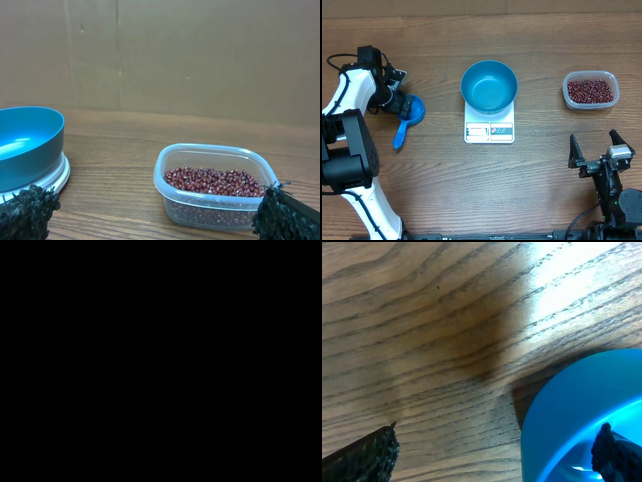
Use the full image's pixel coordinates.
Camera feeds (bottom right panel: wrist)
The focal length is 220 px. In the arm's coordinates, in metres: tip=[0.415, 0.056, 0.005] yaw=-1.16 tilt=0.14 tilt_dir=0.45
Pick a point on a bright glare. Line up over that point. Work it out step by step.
Bright glare: pixel (572, 262)
Spot straight below the gripper: (498, 423)
Offset right in the image: about 0.027 m
Offset up in the image: about 0.072 m
Image right, in the arm's axes = (cos(yaw), sin(yaw)) = (cos(-1.16), sin(-1.16)) = (0.399, -0.917)
Image up, in the arm's axes = (-sin(yaw), cos(yaw)) = (0.917, 0.399)
Move = offset right * image right + offset up * image up = 0.027 * (0.399, -0.917) + 0.072 * (0.917, 0.399) = (0.077, 0.004) m
Goal = tip + move = (0.415, 0.056) + (0.077, 0.004) = (0.492, 0.060) m
Distance to move = sqrt(0.077^2 + 0.004^2) = 0.077 m
Lined up before the move (within 0.02 m)? 0.077 >= 0.02, so no
